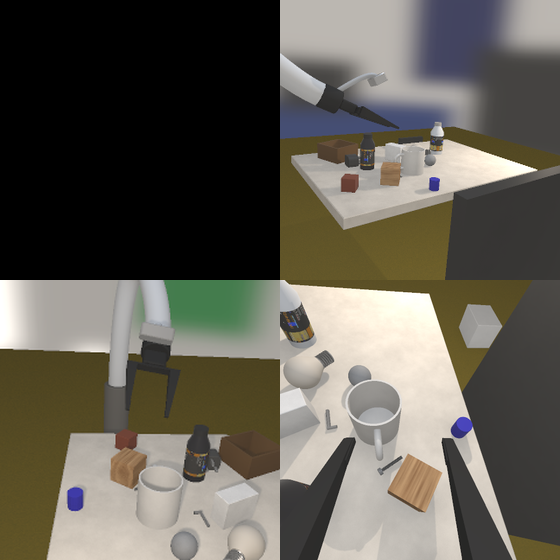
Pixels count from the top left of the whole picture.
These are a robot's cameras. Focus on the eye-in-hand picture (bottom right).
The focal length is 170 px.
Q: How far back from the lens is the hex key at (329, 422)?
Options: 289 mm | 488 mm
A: 289 mm
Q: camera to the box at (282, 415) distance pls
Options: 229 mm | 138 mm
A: 229 mm
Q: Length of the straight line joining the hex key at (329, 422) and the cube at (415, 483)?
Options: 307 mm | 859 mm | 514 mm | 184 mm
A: 184 mm
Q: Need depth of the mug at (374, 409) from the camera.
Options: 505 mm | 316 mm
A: 316 mm
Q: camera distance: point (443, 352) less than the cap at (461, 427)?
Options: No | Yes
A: No
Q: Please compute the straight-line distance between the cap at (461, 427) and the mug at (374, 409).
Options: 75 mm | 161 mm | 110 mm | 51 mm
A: 161 mm
